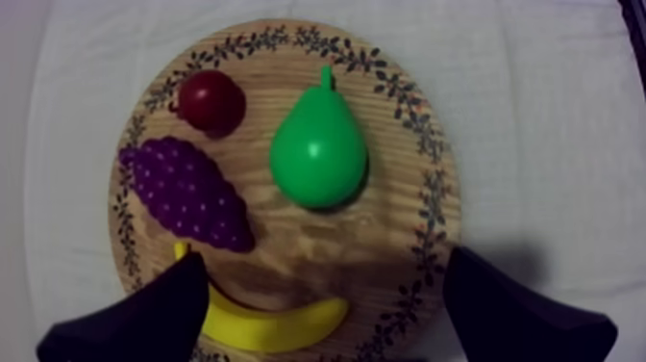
- Looking at this photo, is the surface at (241, 254) or the surface at (432, 177) farther from where the picture was taken?
- The surface at (241, 254)
- Which is nearer in depth, the small red fruit at (211, 99) or the surface at (92, 191)?
- The small red fruit at (211, 99)
- is the camera less than 20 cm away from the surface at (138, 92)
- No
- What's the distance to the surface at (106, 131) from the camera position (cm)?
- Approximately 36.1 cm
- Please report the distance between the lens and the surface at (613, 166). In cm, please.
- Approximately 22.5 cm
- How much distance separates the camera from the surface at (471, 64) (cm)?
- Approximately 26.5 cm
- distance from the small red fruit at (211, 99) to the surface at (471, 64) (cm)?
- Approximately 20.5 cm
